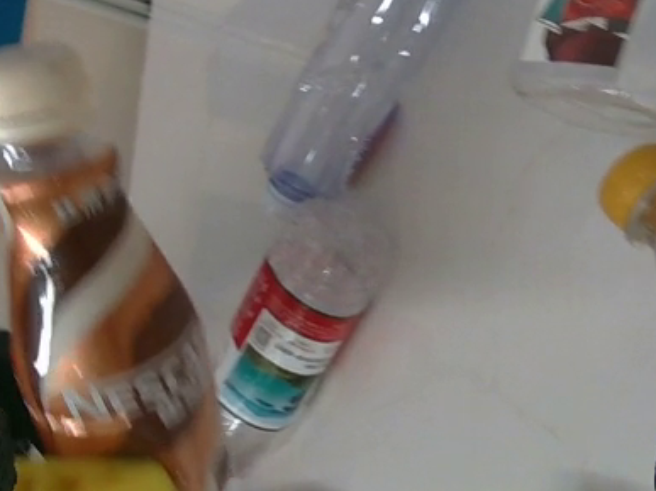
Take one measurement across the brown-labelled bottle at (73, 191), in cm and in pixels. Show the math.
Physical span ≈ 12.1 cm
Edges: (42, 45), (131, 455)
Span in pixels = √((131 - 42)² + (455 - 45)²) = 420 px
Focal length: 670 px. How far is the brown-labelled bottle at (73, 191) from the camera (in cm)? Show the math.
Depth = focal length · physical span / span in pixels = 670 · 12.1 / 420 = 19.3 cm
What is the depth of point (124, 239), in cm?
18.9
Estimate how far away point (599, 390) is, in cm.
25.7
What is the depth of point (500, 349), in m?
0.299
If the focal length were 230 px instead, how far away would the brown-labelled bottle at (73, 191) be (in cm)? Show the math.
Depth = focal length · physical span / span in pixels = 230 · 12.1 / 420 = 6.6 cm
